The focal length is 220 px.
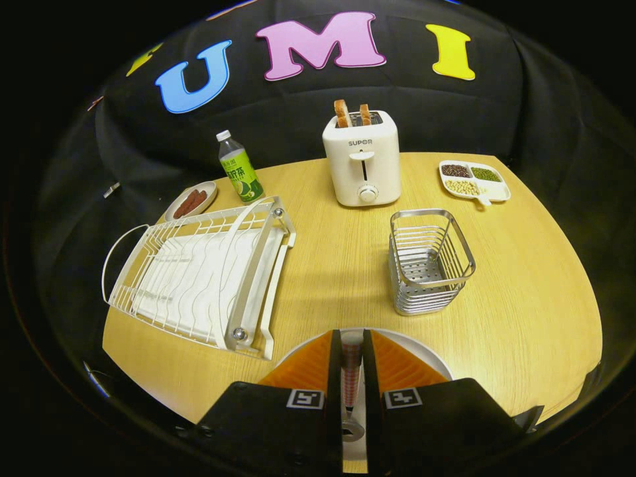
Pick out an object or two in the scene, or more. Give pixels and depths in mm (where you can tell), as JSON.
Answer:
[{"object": "wire basket", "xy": [429, 262]}, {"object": "spoon", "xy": [351, 384]}, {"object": "round wooden table", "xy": [520, 298], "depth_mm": 185}, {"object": "green bottle", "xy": [240, 167], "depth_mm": 426}, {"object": "white plate", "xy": [424, 354]}, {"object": "white dish rack", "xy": [202, 278], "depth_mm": 355}]

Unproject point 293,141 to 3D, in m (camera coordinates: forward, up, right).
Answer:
(0.633, 0.356, -0.089)

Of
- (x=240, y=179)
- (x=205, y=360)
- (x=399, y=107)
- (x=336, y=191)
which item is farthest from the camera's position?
(x=399, y=107)

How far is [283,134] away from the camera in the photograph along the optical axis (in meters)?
0.614

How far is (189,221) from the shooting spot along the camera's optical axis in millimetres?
401

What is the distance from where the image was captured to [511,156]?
539 millimetres

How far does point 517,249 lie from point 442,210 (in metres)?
0.190

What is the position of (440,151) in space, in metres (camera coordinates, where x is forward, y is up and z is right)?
(0.600, 0.353, 0.404)

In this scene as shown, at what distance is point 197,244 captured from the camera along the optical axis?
0.434 meters

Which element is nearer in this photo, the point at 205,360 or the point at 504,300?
the point at 504,300

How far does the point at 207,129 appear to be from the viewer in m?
0.589

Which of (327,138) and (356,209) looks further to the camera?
(356,209)

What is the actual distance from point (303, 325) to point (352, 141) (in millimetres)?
304

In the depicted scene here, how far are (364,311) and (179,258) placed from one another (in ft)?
1.367

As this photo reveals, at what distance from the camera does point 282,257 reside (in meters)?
0.334

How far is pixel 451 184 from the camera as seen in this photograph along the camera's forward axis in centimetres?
36.5

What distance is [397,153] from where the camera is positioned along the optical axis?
306mm

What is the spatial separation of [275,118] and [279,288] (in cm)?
57.5
